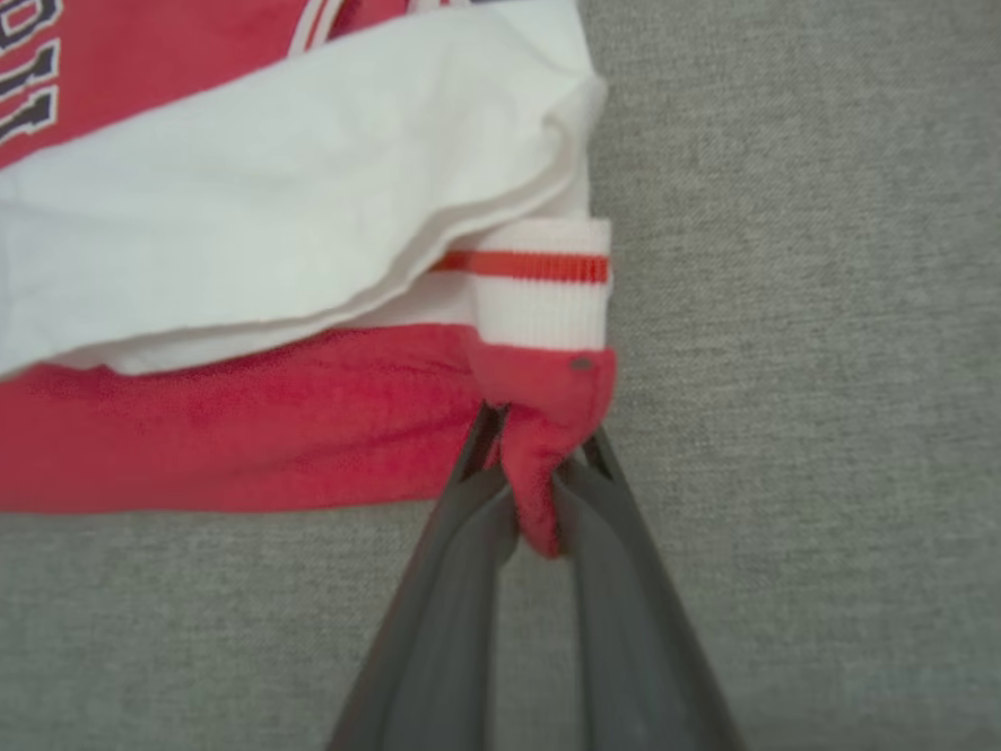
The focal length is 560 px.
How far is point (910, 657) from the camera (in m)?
0.09
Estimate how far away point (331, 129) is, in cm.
9.6
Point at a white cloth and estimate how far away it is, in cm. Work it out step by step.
Pixel: (203, 233)
Endpoints: (218, 87), (292, 341)
Span in the image = sqrt((292 - 218)**2 + (341 - 87)**2) = 265 px
Real span ~ 5.0 cm
Distance from the camera = focal length * real span / span in the image = 560 * 5.0 / 265 = 10.6 cm
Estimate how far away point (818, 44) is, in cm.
12.2
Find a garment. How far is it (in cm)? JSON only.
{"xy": [23, 58], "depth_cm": 14.9}
